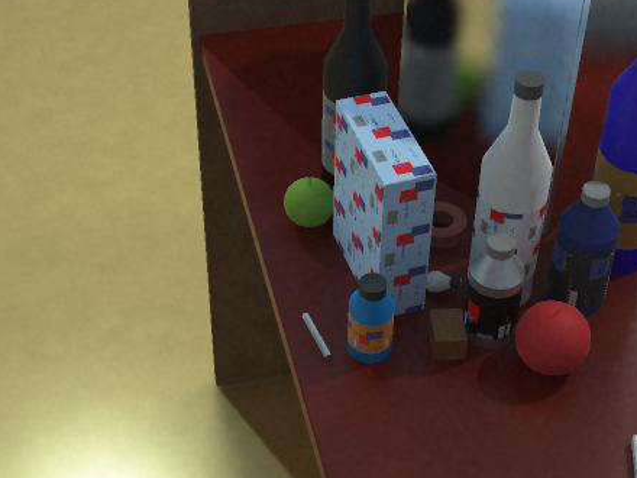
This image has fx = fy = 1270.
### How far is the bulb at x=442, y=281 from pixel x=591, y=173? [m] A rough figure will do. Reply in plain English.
My estimate is 0.3 m.

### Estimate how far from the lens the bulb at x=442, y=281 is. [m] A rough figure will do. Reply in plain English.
About 1.5 m.

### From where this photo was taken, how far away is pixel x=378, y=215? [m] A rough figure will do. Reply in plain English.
That's 1.3 m.

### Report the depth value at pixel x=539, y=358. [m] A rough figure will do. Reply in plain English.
Roughly 1.3 m from the viewpoint.

